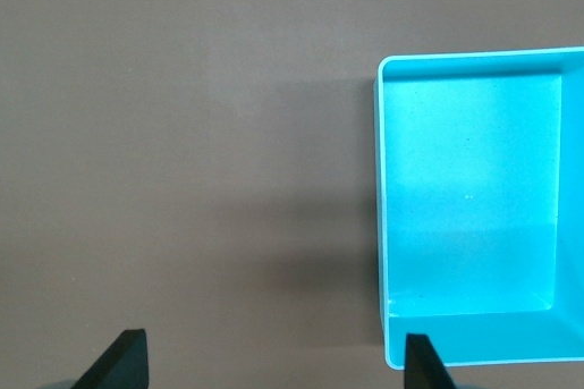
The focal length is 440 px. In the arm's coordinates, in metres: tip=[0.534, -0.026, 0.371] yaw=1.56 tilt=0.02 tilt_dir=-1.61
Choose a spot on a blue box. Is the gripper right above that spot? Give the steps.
Blue box: at (501, 145)
Where the gripper would land: (303, 198)
Error right in the image ~ 0.237 m
Error up in the image ~ 0.061 m
Image right, in the arm's axes = (cos(yaw), sin(yaw)) = (cos(1.56), sin(1.56)) = (0.011, 1.000)
Image up, in the arm's axes = (-sin(yaw), cos(yaw)) = (-1.000, 0.011)
Move = error right * image right + error up * image up = 0.237 * (0.011, 1.000) + 0.061 * (-1.000, 0.011) = (-0.058, 0.238) m
New position = tip + move = (0.534, -0.026) + (-0.058, 0.238) = (0.476, 0.212) m
Length of the move = sqrt((-0.058)**2 + 0.238**2) = 0.245 m
Lined up (within 0.02 m)? 0.245 >= 0.02, so no
